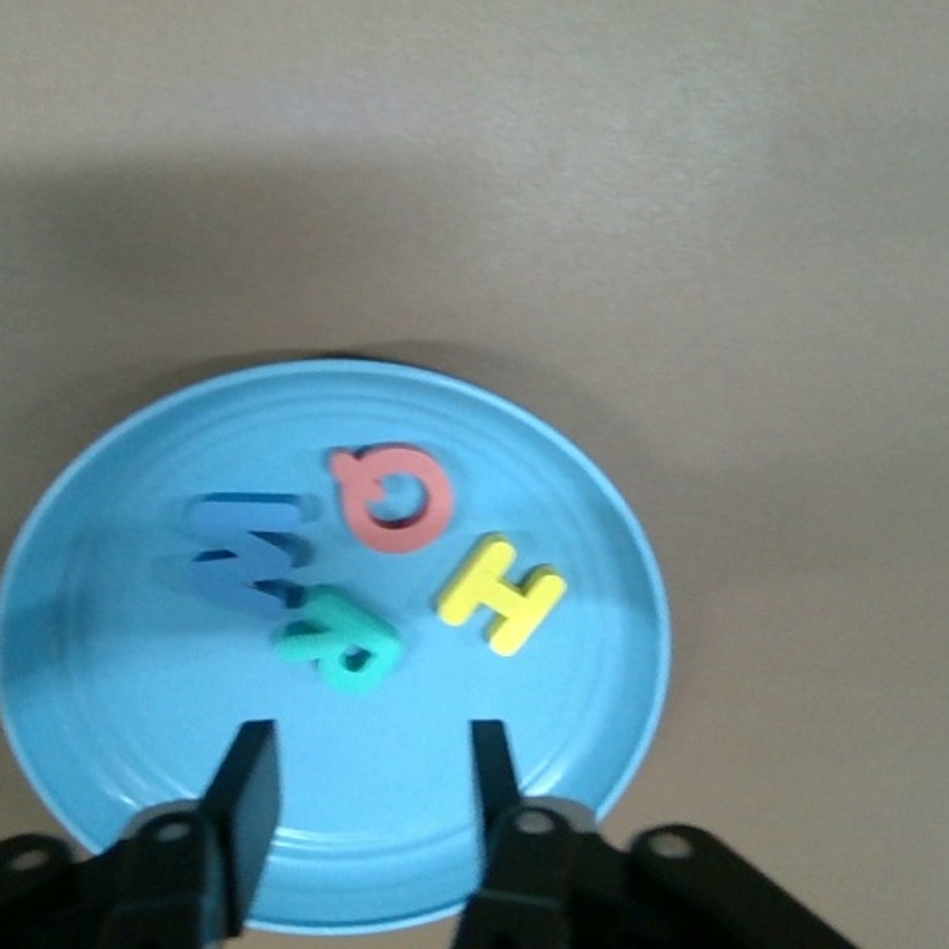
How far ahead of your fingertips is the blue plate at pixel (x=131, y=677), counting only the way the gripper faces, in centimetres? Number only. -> 7.5
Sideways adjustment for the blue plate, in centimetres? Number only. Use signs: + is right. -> -8.0
